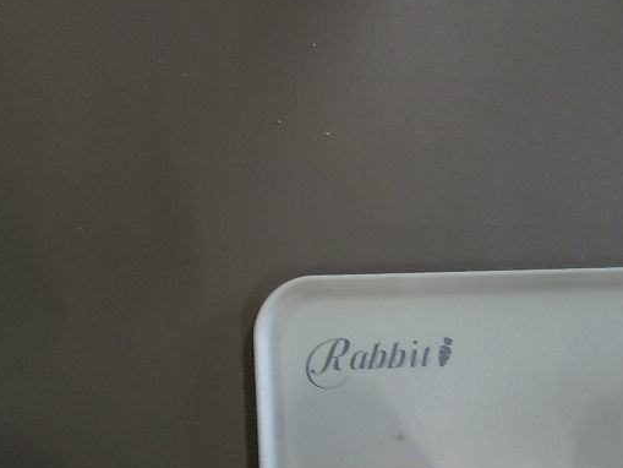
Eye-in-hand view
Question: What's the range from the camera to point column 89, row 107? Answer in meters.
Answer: 0.335

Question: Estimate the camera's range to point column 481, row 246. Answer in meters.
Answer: 0.350

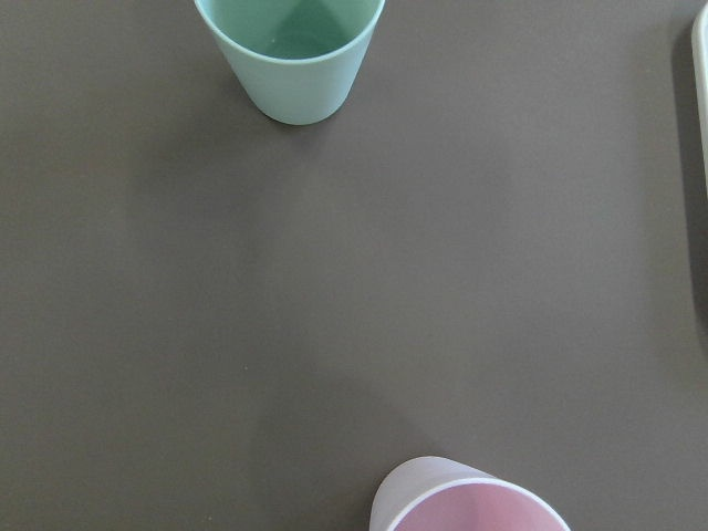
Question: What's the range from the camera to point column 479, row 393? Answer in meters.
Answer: 0.261

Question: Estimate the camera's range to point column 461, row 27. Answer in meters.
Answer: 0.290

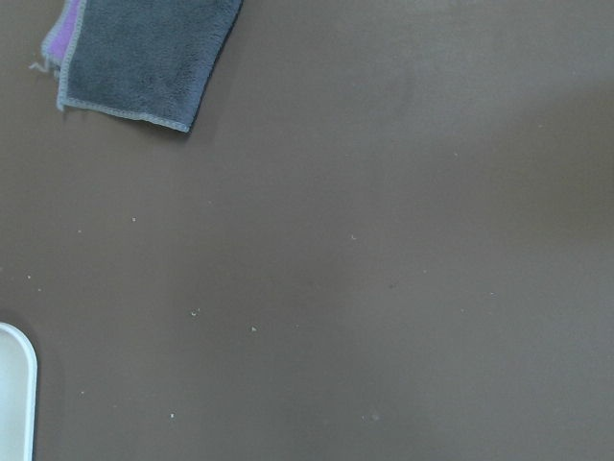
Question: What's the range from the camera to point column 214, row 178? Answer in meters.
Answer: 0.329

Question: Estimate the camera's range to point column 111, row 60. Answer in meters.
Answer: 0.328

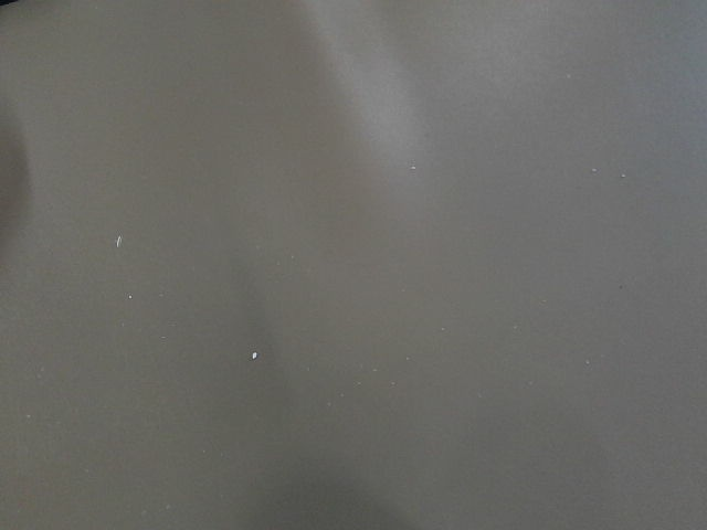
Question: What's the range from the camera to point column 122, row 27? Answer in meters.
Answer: 0.367

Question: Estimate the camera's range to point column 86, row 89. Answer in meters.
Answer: 0.358

